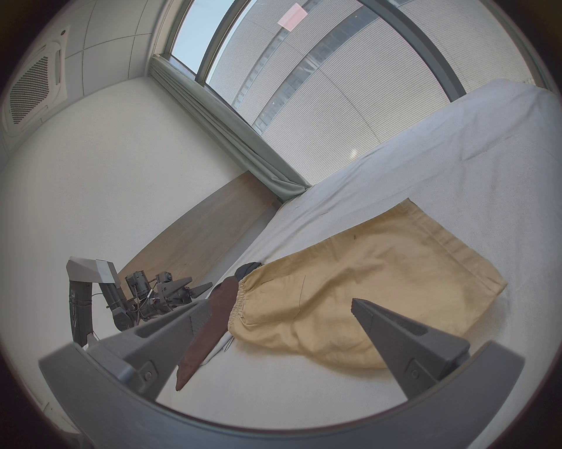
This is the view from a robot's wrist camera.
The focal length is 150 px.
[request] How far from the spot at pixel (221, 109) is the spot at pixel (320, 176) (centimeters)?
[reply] 101.3 centimeters.
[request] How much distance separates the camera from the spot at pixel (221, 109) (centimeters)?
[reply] 103.1 centimeters.
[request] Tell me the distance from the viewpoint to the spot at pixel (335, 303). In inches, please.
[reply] 8.6 inches.
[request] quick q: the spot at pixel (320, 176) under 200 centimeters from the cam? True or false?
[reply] True.
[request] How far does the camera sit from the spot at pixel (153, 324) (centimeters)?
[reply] 4.7 centimeters.
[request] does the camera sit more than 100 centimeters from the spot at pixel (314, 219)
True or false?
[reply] False.
